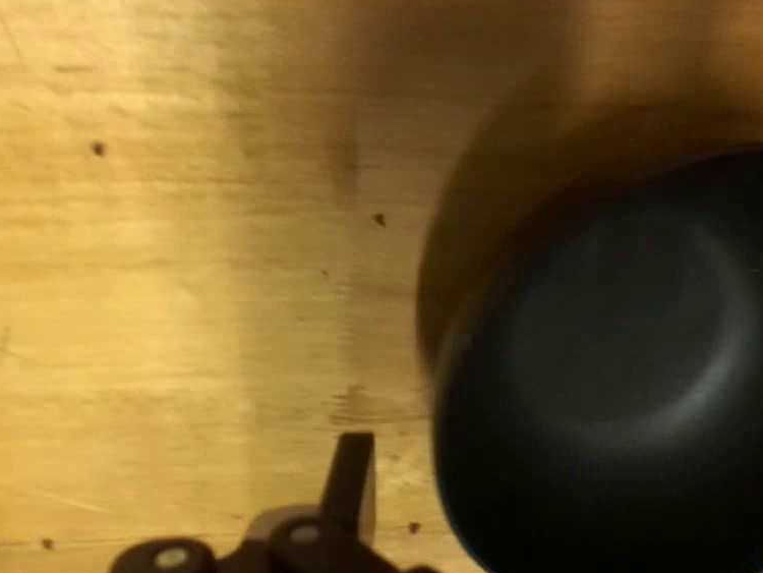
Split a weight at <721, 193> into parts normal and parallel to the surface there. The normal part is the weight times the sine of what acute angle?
Roughly 31°

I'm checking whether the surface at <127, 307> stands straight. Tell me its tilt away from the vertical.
Roughly 90°

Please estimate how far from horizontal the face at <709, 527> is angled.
Roughly 73°

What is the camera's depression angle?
Roughly 66°

